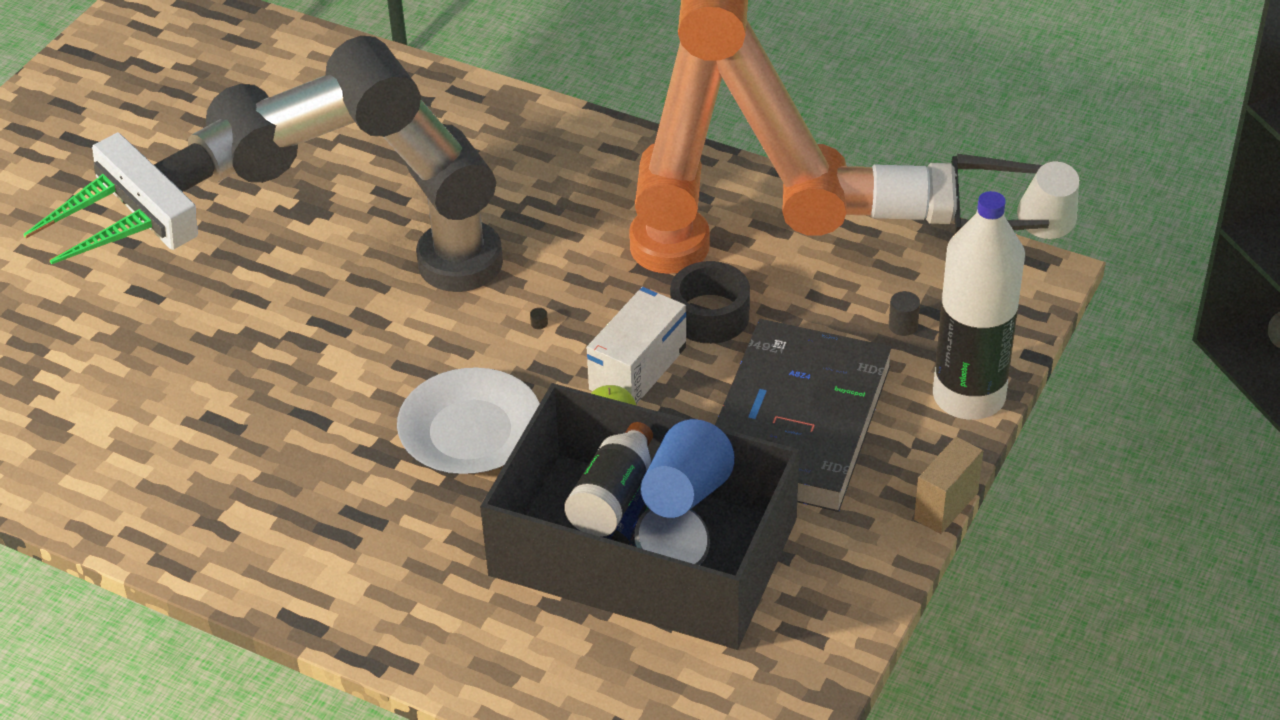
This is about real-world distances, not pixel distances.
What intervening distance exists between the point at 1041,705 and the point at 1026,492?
0.409 metres

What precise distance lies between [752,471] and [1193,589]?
1.119 m

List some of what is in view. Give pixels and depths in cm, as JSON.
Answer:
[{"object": "cylinder", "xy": [904, 313], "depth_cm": 275.1}, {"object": "bottle", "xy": [610, 481], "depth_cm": 242.8}]

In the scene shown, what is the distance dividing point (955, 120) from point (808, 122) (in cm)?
27.3

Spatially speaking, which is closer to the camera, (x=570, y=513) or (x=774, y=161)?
(x=570, y=513)

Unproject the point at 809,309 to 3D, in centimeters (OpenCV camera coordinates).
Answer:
(21.4, -6.4, 281.6)

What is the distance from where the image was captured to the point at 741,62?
2637 millimetres

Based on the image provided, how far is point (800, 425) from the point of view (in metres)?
2.629

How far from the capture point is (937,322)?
2.794 metres

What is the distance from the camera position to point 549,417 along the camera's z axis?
2.576 metres

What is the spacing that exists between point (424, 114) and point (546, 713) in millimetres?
743

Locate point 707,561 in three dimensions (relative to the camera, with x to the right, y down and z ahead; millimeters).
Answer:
(76, 228, 2529)

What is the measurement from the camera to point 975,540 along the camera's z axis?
345.1 cm

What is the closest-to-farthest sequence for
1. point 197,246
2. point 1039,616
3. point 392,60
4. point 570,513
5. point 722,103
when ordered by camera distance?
1. point 570,513
2. point 392,60
3. point 197,246
4. point 1039,616
5. point 722,103

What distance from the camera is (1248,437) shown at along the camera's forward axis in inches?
141.23

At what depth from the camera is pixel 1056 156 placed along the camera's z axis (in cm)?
408.3

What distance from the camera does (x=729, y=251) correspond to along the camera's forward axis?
289.5cm

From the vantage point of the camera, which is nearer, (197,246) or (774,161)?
(774,161)
